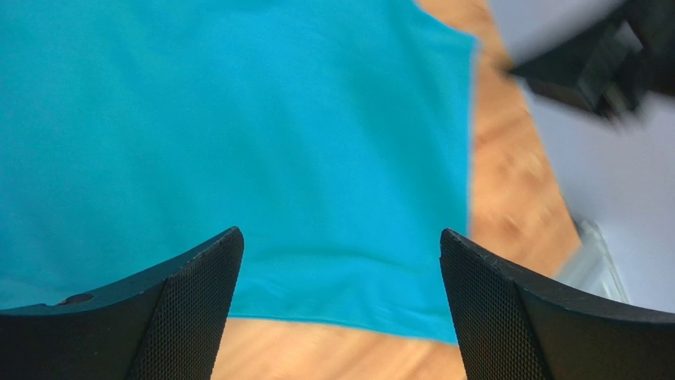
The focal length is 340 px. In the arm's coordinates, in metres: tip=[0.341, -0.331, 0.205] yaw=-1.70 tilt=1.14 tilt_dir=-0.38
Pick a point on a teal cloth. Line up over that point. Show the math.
Teal cloth: pixel (261, 115)
Spot straight below the gripper: (240, 249)
Gap right in the picture ≈ 0.011 m
Gap up in the picture ≈ 0.135 m
Picture right, in the arm's axes = (cos(yaw), sin(yaw)) = (cos(-1.70), sin(-1.70)) = (-0.129, -0.992)
Picture up, in the arm's axes = (-sin(yaw), cos(yaw)) = (0.992, -0.129)
Move = gap right × picture right + gap up × picture up = 0.011 × (-0.129, -0.992) + 0.135 × (0.992, -0.129) = (0.133, -0.028) m
Goal = tip + move = (0.341, -0.331) + (0.133, -0.028) = (0.474, -0.359) m
Length of the move = √(0.133² + (-0.028)²) = 0.136 m
Lined up to begin with (within 0.02 m)? 0.136 ≥ 0.02, so no
